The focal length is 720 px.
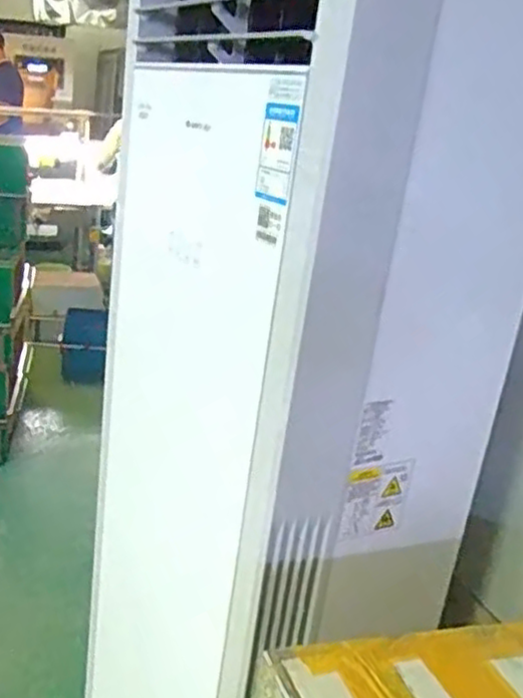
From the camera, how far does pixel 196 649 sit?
171.1 cm

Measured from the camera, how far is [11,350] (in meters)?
2.79

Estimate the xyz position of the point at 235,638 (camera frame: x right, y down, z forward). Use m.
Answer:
(-0.044, 0.403, 1.007)

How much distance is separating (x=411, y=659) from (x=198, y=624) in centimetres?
114.2

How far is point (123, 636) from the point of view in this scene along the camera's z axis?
1.71m

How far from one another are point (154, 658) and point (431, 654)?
118.4 cm

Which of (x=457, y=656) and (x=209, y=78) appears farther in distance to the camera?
(x=209, y=78)

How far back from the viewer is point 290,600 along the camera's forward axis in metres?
1.01

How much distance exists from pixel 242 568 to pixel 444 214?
0.52 metres

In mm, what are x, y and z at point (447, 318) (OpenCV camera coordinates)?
(222, -37, 954)

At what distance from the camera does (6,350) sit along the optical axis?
279.5cm

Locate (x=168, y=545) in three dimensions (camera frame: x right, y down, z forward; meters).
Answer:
(-0.235, 0.476, 1.714)

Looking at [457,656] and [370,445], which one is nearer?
[457,656]

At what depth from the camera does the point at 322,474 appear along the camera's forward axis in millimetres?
942

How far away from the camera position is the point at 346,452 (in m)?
0.94

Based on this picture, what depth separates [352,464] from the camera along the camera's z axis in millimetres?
965

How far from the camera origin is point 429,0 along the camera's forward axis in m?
0.77

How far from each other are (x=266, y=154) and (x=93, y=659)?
137.5 cm

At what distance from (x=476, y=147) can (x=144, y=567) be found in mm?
1253

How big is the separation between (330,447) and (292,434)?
5.0 centimetres
